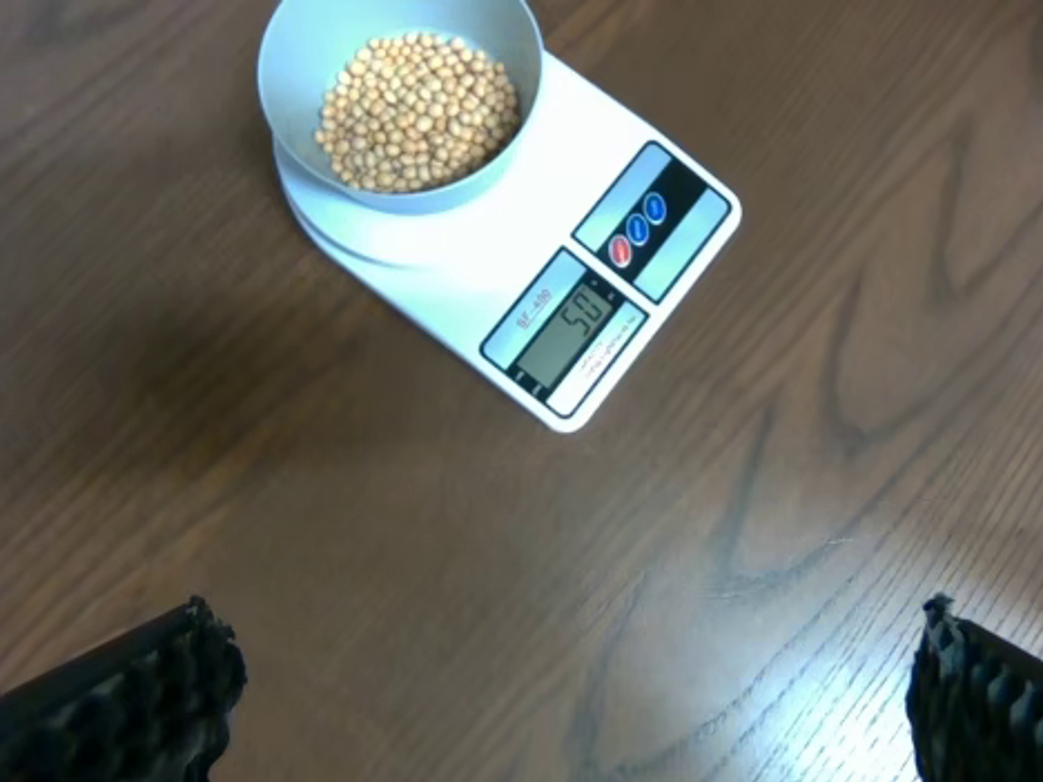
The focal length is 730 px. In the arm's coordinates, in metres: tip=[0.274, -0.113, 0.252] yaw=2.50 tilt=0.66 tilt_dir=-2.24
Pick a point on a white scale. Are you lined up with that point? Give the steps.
White scale: at (542, 277)
Where the gripper would land, going straight down: (565, 580)
Offset right in the image ≈ -0.013 m
Offset up in the image ≈ 0.145 m
Image right, in the arm's axes = (cos(yaw), sin(yaw)) = (cos(2.50), sin(2.50)) = (-0.801, 0.598)
Image up, in the arm's axes = (-sin(yaw), cos(yaw)) = (-0.598, -0.801)
Move = offset right · image right + offset up · image up = -0.013 · (-0.801, 0.598) + 0.145 · (-0.598, -0.801) = (-0.076, -0.124) m
New position = tip + move = (0.274, -0.113) + (-0.076, -0.124) = (0.198, -0.237) m
Length of the move = √((-0.076)² + (-0.124)²) = 0.145 m
Lined up (within 0.02 m)? 0.145 ≥ 0.02, so no
